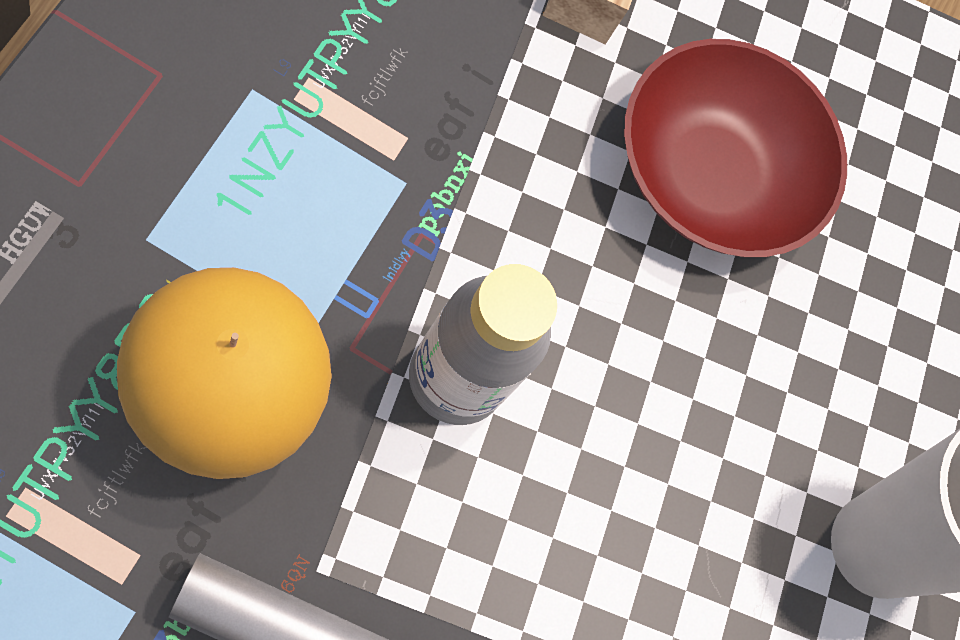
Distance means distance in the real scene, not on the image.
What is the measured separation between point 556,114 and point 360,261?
12.1 centimetres

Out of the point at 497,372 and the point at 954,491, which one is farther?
the point at 954,491

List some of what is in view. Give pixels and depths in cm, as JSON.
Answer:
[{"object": "bowl", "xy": [735, 148], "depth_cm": 70.3}]

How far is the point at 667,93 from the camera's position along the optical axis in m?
0.691

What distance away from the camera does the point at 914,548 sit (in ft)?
1.904

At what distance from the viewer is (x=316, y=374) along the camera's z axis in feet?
1.837

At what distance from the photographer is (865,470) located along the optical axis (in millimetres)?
670

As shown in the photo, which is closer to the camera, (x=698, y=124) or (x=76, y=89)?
(x=76, y=89)

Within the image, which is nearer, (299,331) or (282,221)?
(299,331)

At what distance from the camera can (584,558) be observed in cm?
62.6

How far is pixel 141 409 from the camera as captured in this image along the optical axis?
0.547 meters

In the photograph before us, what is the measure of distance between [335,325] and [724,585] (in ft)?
0.659

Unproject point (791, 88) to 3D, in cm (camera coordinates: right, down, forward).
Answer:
(14.6, -10.9, 69.6)

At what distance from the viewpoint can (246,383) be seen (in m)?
0.540

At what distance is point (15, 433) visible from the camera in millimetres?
587

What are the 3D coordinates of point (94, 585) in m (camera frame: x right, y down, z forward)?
(-0.150, 0.103, 0.577)

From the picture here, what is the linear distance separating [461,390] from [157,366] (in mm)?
120

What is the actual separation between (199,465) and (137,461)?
5.2cm
